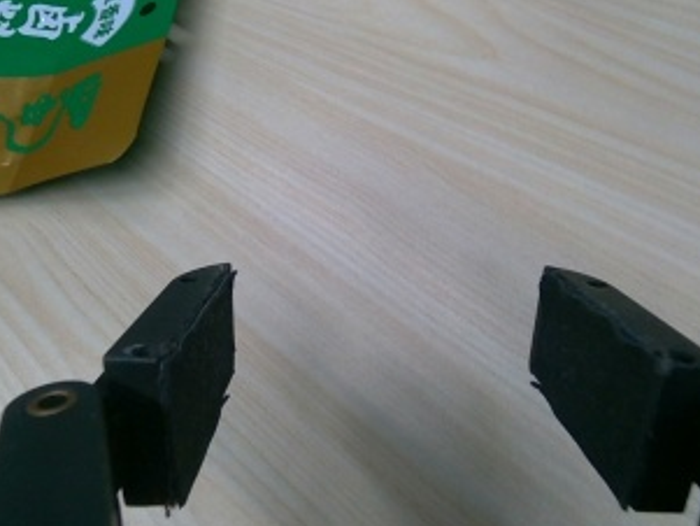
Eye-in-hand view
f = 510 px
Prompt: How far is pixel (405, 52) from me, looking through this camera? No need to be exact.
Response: 7 inches

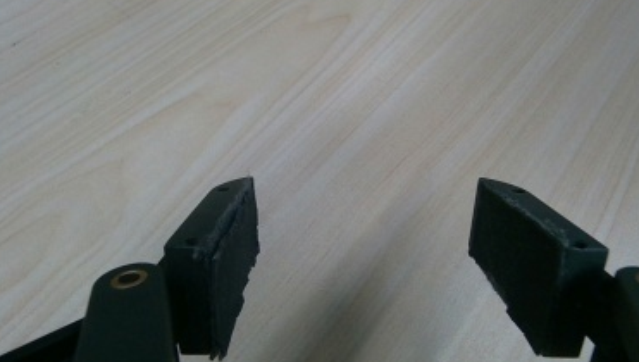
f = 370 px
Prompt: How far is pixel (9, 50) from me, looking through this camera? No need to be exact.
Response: 7 inches

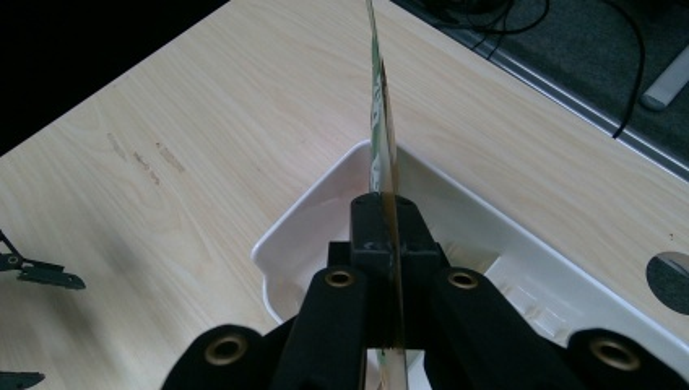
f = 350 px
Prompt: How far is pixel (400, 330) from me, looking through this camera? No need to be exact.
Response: 3 inches

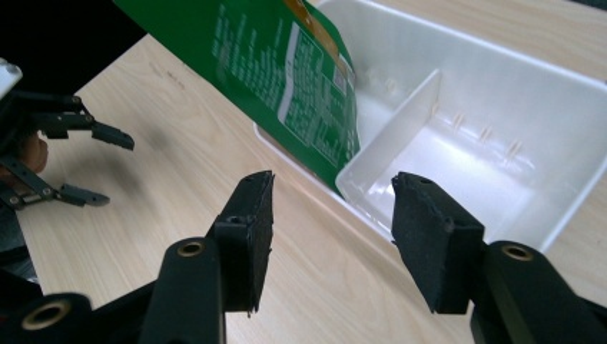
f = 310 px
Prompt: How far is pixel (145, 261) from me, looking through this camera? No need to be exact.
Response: 12 inches

